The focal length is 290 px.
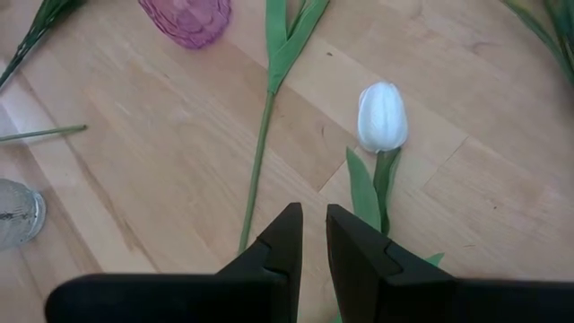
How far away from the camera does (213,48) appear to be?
0.882 feet

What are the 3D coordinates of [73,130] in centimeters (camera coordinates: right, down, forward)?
(-23.3, -3.6, 31.0)

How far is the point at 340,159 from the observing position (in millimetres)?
213

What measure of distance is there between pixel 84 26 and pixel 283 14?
0.850 ft

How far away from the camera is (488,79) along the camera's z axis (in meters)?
0.192

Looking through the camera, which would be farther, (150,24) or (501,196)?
(150,24)

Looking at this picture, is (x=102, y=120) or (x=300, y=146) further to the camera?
(x=102, y=120)

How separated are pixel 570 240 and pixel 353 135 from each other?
0.139m

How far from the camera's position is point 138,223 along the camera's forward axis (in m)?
0.261

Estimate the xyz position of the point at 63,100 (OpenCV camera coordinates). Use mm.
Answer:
(-256, -72, 325)

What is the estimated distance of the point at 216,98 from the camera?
10.14 inches

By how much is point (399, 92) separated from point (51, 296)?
0.216 meters

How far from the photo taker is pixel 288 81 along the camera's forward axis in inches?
9.37

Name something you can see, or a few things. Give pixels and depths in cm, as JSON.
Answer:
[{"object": "white tulip", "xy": [382, 117], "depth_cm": 17.9}]

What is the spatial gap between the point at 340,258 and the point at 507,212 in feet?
0.492

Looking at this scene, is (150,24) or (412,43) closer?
(412,43)

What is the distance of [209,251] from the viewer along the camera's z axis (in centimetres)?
23.3

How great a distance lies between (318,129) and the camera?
223 mm
